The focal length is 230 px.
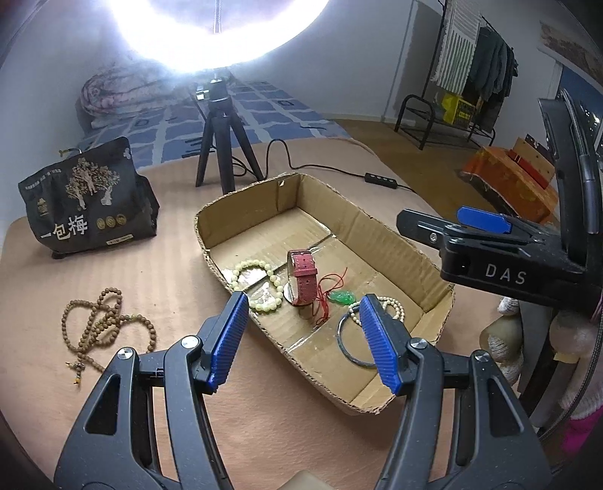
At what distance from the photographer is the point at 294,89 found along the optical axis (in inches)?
55.93

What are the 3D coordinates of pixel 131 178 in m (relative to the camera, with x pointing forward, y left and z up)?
(0.224, 0.211, 0.074)

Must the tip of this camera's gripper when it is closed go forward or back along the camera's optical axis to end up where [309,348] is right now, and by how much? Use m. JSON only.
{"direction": "forward", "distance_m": 0.079}

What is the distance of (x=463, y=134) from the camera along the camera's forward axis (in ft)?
7.35

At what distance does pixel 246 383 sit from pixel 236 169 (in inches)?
14.43

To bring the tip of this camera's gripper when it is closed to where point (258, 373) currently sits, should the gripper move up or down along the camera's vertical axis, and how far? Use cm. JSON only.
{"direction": "down", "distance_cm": 9.4}

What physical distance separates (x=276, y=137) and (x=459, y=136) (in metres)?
2.81

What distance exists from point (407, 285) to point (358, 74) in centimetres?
186.1

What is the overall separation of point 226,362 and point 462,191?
1593 mm

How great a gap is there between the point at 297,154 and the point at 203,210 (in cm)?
30.6

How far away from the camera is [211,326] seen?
0.09 meters

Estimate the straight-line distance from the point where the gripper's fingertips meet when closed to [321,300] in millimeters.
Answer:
125

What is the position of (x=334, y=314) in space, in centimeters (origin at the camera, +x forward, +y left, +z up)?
(23.8, -3.4, -8.2)

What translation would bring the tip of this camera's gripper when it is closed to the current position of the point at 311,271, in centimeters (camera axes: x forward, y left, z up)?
(7.8, -0.9, 0.4)

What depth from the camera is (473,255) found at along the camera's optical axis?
0.283 ft

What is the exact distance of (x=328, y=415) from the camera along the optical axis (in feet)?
0.55

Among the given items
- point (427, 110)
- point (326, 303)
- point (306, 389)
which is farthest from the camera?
point (427, 110)

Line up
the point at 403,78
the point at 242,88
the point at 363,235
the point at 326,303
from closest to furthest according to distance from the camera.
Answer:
1. the point at 326,303
2. the point at 363,235
3. the point at 242,88
4. the point at 403,78

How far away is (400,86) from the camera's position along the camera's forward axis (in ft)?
5.48

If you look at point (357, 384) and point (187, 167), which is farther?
point (187, 167)

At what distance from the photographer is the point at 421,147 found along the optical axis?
155.7 cm

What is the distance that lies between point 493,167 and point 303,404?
5.510 feet

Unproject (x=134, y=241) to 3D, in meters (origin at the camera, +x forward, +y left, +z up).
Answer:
(0.275, 0.244, -0.006)

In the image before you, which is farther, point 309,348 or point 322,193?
point 322,193

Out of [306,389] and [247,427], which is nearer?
[247,427]

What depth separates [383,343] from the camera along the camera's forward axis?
0.266ft

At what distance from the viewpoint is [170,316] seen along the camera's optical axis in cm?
21.5
